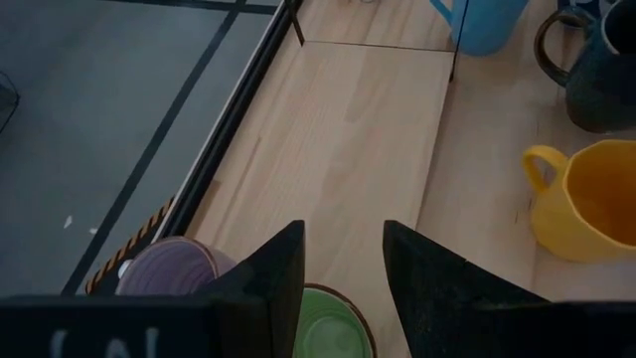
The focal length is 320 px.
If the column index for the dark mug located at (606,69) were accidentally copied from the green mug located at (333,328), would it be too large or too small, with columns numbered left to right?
too small
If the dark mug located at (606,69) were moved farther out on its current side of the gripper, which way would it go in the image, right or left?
right
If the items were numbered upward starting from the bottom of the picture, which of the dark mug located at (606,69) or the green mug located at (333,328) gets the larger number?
the dark mug
